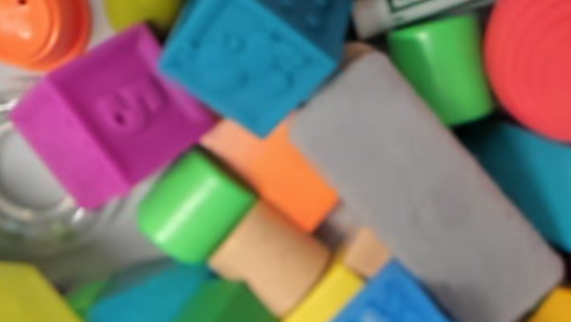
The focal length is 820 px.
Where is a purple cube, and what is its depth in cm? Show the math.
Position in the image: (115, 110)
Edges: (70, 63), (155, 172)
Size in pixels = sqrt((155 - 70)^2 + (172 - 63)^2) = 138 px
Actual size ≈ 5.4 cm
Distance from the camera = focal length * actual size / size in pixels = 820 * 5.4 / 138 = 32.1 cm
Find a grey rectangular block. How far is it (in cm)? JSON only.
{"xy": [424, 192], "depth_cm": 34.0}
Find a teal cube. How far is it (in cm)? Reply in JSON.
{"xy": [253, 20], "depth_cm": 31.3}
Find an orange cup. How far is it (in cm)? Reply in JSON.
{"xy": [28, 13], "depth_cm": 35.9}
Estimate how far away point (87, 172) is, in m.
0.35
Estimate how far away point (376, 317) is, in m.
0.35
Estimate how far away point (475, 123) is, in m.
0.39
